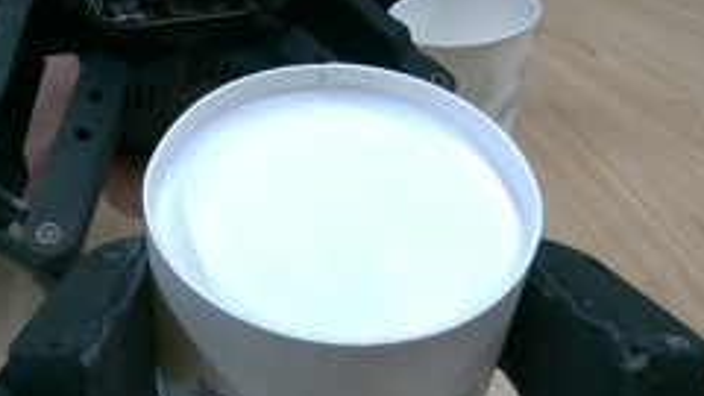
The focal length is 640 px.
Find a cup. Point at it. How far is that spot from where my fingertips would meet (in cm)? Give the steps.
Where the fingertips would meet: at (327, 297), depth ≈ 11.2 cm
Cup: at (344, 203), depth ≈ 8.7 cm
Forward = object depth − fingertip depth = 8.7 − 11.2 = -2.5 cm
Right of the fingertips ≈ 0.0 cm
Down from the fingertips ≈ -1.5 cm
Total distance = √(forward² + right² + down²) = √((-2.5)² + 0.0² + (-1.5)²) = 2.9 cm
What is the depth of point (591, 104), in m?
0.371
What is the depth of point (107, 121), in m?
0.140
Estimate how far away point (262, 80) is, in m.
0.098
